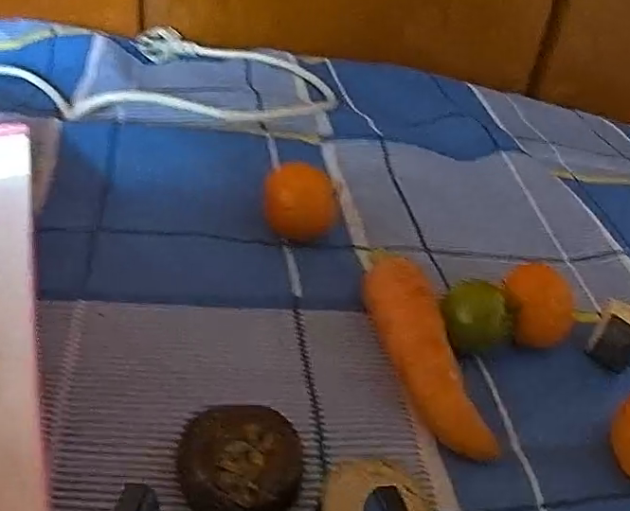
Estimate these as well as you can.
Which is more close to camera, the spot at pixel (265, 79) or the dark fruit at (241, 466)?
The dark fruit at (241, 466)
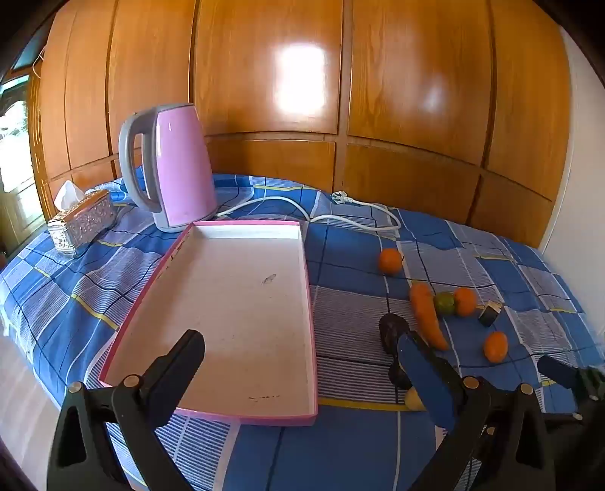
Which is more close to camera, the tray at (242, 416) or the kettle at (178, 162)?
The tray
